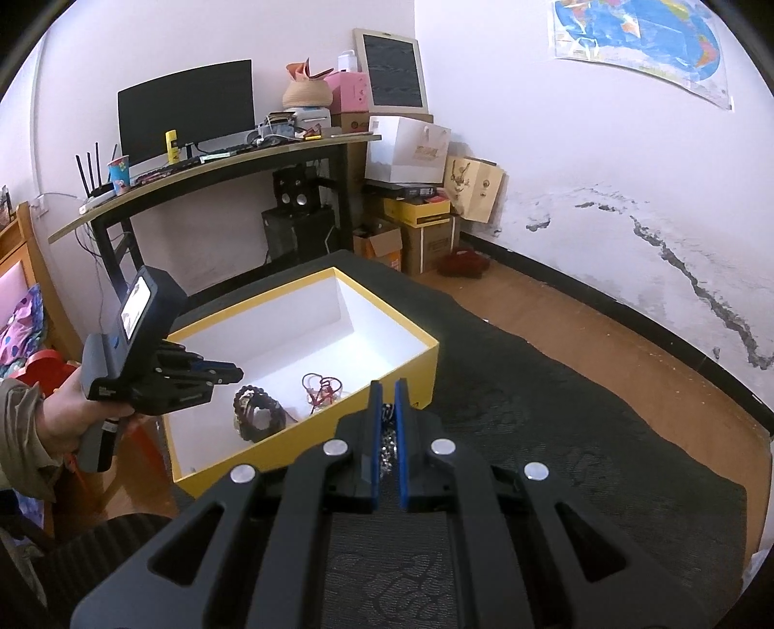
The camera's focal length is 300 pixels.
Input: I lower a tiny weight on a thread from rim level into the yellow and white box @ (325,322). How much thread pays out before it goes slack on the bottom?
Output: 0.105 meters
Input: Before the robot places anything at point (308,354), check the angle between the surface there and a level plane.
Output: 3°
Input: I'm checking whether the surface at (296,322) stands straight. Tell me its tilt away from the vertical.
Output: 0°
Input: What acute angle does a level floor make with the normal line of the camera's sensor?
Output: 36°
